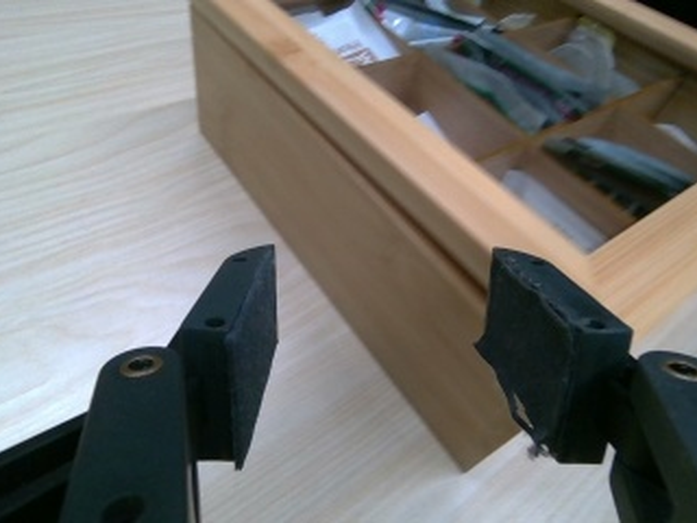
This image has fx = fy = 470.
### Estimate, in the real 3D scene, the distance from the box at (373, 229) to the spot at (299, 360). No need to be exact.
~7 cm

### Please determine whether the spot at (299, 360) is closer to the camera than the box at (373, 229). (Y/N)
N

### Compare the spot at (11, 55) with the spot at (351, 347): which one is closer to the camera?
the spot at (351, 347)

